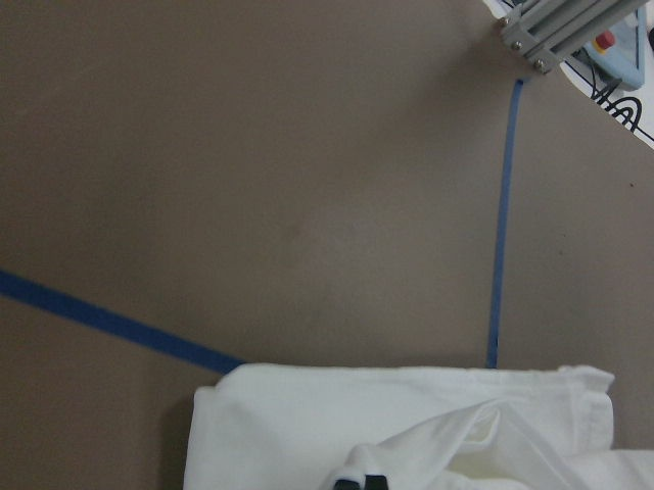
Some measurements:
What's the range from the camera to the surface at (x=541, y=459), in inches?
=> Maybe 10.4 inches.
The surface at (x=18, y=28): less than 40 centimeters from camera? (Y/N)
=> Y.
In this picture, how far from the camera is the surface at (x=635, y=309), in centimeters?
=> I'd say 45.6 centimeters.
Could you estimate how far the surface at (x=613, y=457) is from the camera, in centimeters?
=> About 31.4 centimeters from the camera.
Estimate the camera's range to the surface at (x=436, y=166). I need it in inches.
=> Estimated at 14.9 inches.
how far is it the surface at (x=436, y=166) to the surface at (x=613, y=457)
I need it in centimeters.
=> About 23.8 centimeters apart.
